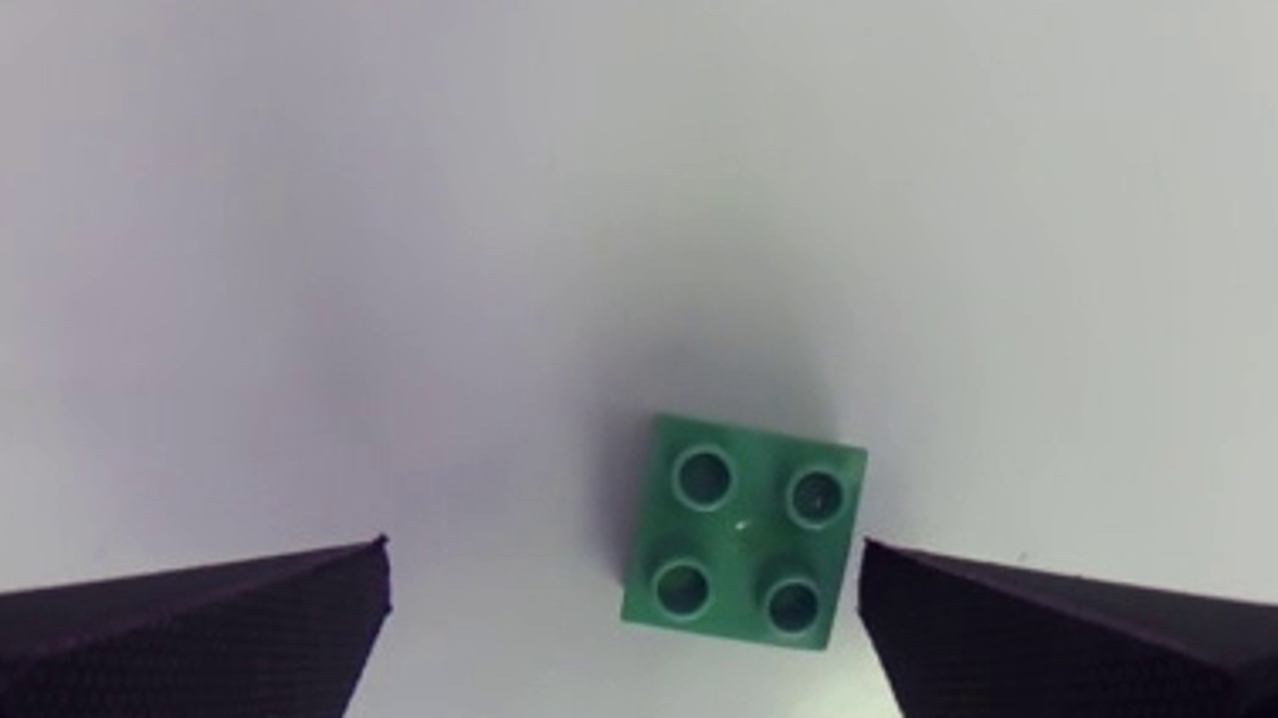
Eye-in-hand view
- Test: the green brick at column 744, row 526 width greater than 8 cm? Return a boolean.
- False
